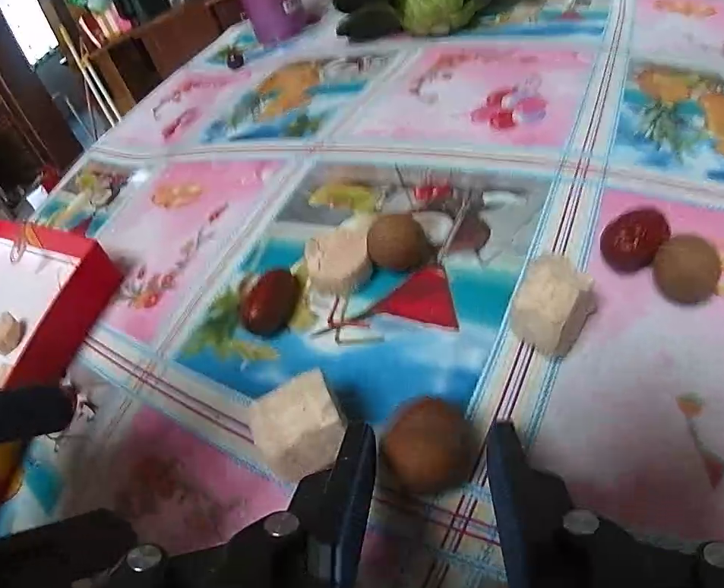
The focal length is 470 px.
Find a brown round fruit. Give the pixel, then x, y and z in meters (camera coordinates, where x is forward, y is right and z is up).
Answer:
(429, 443), at (0.109, 0.016, -0.036)

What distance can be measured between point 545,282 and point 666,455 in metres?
0.060

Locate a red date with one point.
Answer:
(270, 302)

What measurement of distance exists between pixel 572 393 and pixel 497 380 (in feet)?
0.075

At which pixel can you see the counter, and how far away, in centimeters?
(703, 409), 10.5 centimeters

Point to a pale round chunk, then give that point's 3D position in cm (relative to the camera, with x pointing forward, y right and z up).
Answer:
(339, 262), at (17.1, -0.8, 1.1)

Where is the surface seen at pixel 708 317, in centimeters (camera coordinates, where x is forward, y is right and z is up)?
(12.0, 11.0, -0.7)

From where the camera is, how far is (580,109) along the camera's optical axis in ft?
0.685

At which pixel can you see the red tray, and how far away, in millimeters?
(91, 287), 222 millimeters

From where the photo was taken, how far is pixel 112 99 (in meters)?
1.821

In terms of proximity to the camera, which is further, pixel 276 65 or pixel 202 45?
pixel 202 45

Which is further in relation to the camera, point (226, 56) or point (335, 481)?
point (226, 56)

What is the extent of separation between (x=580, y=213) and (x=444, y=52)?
0.647ft

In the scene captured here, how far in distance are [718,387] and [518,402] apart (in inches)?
2.46

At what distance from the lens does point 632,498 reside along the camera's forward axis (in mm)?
99

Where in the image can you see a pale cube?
(296,424)

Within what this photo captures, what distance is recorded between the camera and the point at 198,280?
215 millimetres

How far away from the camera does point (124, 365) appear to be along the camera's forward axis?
19.6 centimetres

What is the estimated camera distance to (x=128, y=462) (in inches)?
6.31

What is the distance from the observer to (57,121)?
2.910 metres

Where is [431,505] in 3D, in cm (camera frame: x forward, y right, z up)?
(11.7, 1.8, -5.8)

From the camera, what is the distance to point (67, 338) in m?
0.211

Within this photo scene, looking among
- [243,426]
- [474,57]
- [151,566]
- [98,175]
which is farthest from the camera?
[98,175]
